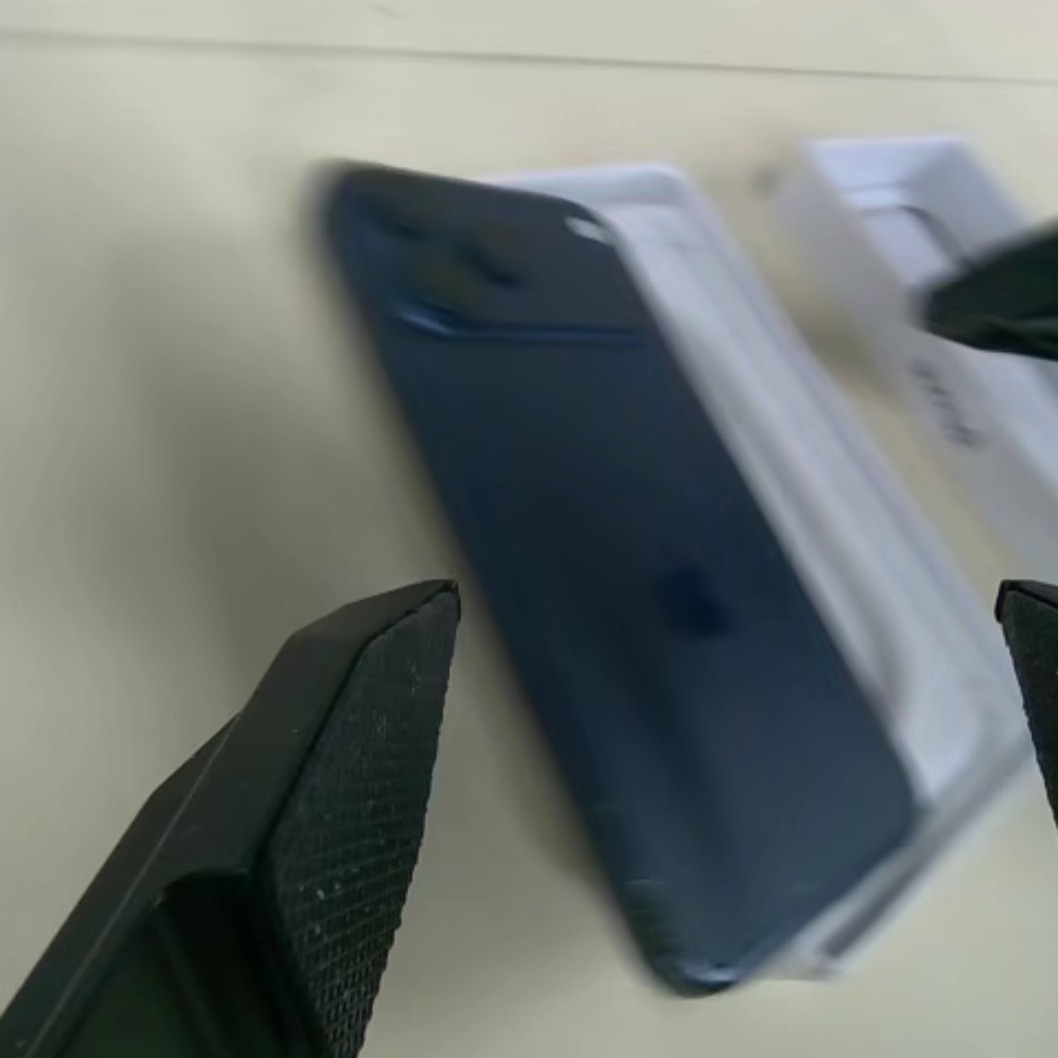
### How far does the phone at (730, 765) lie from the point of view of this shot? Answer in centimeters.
15.1 cm

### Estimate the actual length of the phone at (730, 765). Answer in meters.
0.162 m

